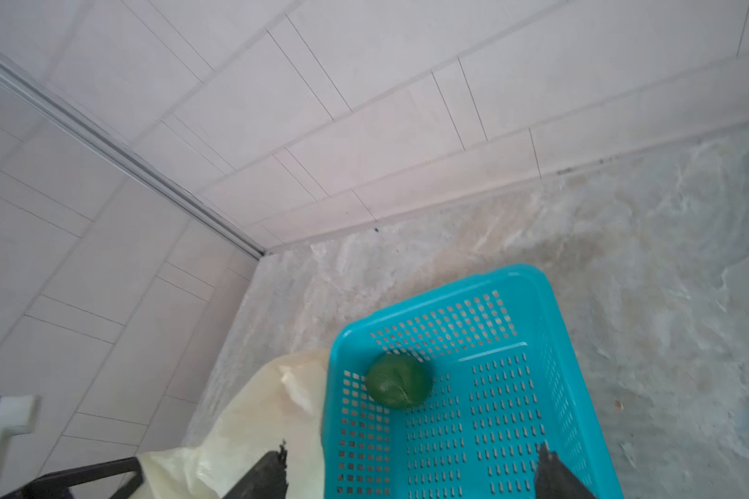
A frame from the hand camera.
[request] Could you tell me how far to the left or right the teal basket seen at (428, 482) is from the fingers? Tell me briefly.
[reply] 0.6 in to the right or so.
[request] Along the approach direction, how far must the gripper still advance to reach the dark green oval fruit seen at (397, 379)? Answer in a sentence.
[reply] The dark green oval fruit seen at (397, 379) is 8.7 in ahead.
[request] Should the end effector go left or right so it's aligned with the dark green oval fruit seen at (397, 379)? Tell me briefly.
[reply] Easy: left.
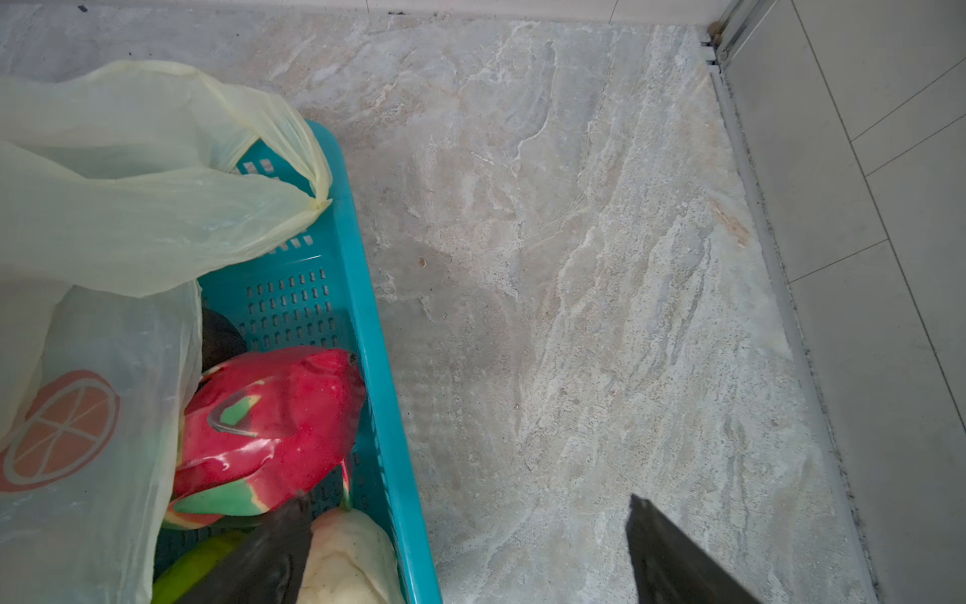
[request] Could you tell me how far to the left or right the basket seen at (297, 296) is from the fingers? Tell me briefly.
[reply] 5.9 in to the left or so.
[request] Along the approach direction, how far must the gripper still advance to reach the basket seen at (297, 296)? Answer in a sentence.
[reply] The basket seen at (297, 296) is 7.9 in ahead.
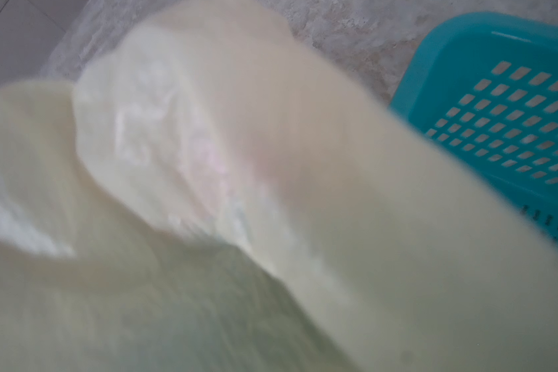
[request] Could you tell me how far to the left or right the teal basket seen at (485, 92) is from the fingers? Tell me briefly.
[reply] 6.5 in to the right or so.
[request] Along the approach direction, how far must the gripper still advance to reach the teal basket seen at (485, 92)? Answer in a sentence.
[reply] The teal basket seen at (485, 92) is 4.1 in ahead.
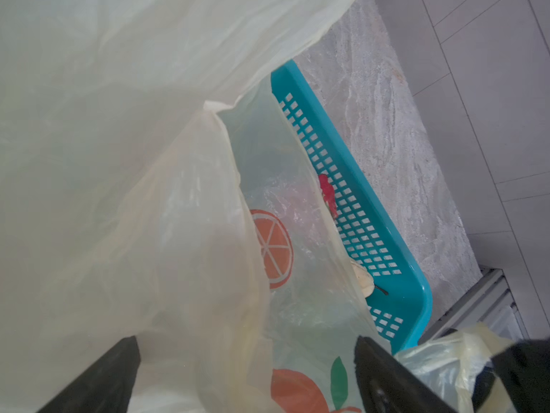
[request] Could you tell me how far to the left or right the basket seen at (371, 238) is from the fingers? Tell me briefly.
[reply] 6.4 in to the right or so.
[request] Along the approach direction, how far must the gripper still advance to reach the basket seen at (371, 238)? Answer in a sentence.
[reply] The basket seen at (371, 238) is 8.1 in ahead.
